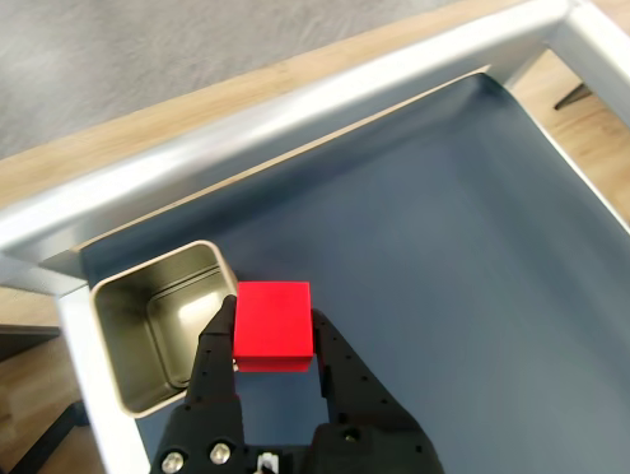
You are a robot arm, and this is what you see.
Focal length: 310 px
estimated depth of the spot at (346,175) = 0.314 meters.
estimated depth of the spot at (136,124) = 0.999 meters.
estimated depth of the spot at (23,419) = 0.781 meters.
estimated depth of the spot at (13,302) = 0.817 meters.
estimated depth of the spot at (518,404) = 0.256 meters.
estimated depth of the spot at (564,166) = 0.341 meters.
